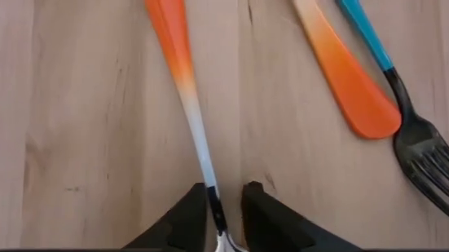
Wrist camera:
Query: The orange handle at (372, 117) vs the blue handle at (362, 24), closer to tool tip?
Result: the orange handle
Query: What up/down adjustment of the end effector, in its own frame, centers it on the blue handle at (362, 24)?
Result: 66 mm up
